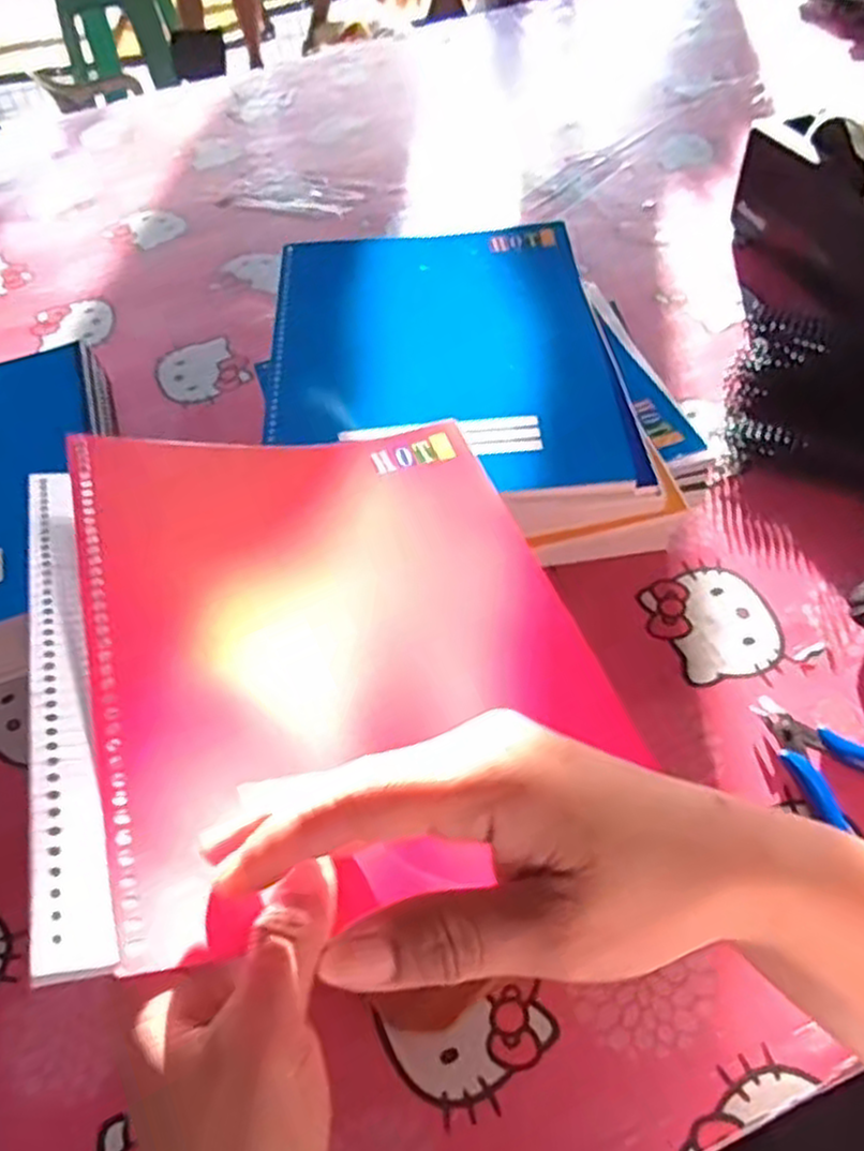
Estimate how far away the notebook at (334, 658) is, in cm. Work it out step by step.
Opposite edges: (31, 749), (649, 753)
Physical span ≈ 25.5 cm
Apparent span = √((649 - 31)² + (753 - 749)²) = 618 px
Focal length ≈ 790 px
Depth = focal length × physical span / apparent span = 790 × 25.5 / 618 = 32.6 cm
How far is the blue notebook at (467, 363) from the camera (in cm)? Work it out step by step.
Opposite edges: (264, 429), (641, 432)
Physical span ≈ 23.2 cm
Apparent span = √((641 - 264)² + (432 - 429)²) = 377 px
Depth = focal length × physical span / apparent span = 790 × 23.2 / 377 = 48.6 cm
